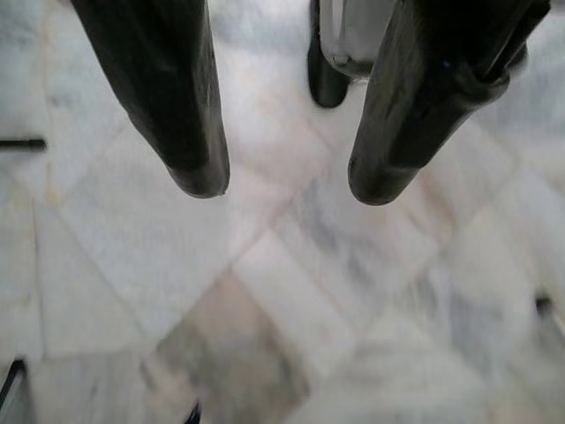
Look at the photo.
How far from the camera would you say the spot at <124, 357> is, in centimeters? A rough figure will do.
71 centimeters.
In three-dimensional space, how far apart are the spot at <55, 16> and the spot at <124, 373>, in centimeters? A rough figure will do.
68 centimeters.
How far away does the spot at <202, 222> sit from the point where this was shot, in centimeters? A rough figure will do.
65 centimeters.
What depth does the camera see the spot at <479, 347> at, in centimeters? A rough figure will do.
68 centimeters.
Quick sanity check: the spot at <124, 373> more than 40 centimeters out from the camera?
Yes.
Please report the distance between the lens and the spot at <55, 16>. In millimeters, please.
587 millimeters.
